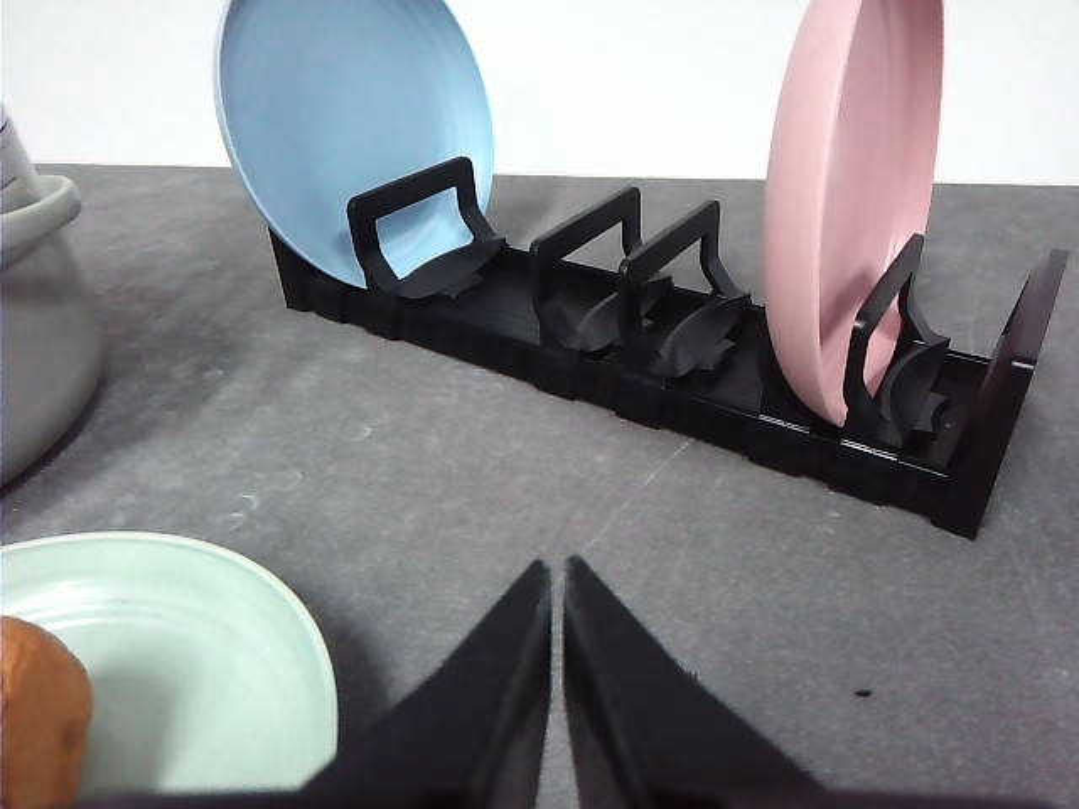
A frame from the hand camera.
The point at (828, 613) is 0.0 inches above the table.
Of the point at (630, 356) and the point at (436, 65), the point at (630, 356) is lower.
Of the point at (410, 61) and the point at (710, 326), the point at (710, 326) is lower.
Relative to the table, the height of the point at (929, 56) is 5.8 inches.
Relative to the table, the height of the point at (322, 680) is 0.9 inches.
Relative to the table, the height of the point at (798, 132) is 5.8 inches.
